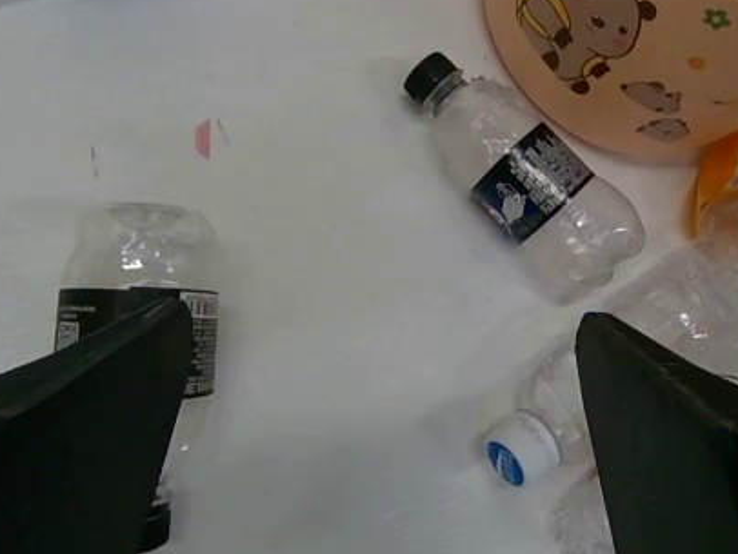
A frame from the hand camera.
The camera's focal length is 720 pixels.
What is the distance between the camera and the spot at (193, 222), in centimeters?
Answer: Approximately 32.3 cm.
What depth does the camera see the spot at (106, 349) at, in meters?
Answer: Depth: 0.116 m.
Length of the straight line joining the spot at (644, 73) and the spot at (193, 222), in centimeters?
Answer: Looks like 24.1 cm.
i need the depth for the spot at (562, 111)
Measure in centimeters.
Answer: The depth is 42.6 cm.
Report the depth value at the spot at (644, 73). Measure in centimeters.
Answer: Estimated at 36.3 cm.
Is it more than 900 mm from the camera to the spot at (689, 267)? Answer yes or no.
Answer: No.
